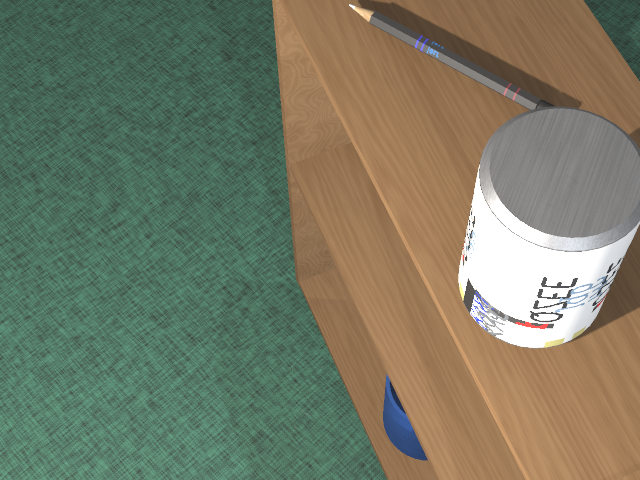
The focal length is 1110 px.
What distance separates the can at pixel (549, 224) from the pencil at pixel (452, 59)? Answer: 7.8 inches.
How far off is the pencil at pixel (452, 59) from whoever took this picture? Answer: 25.1 inches.
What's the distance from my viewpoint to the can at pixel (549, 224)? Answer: 18.3 inches.
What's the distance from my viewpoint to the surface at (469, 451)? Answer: 29.0 inches.
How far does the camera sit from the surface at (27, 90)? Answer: 45.1 inches.
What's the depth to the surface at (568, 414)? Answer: 21.3 inches.
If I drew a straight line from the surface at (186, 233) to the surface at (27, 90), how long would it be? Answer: 9.6 inches.
